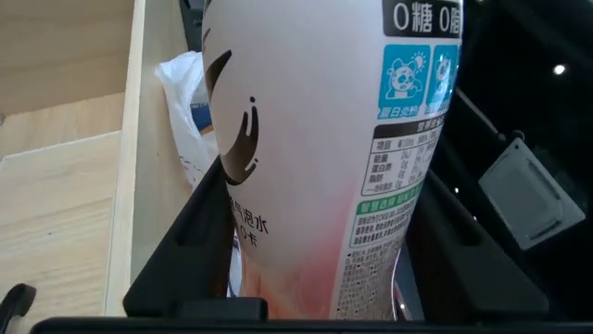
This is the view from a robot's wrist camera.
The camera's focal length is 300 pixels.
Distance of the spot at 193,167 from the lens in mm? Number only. 443
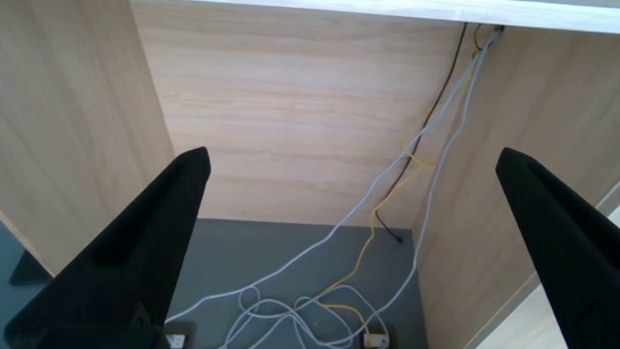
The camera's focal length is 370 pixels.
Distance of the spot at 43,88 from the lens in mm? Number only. 615
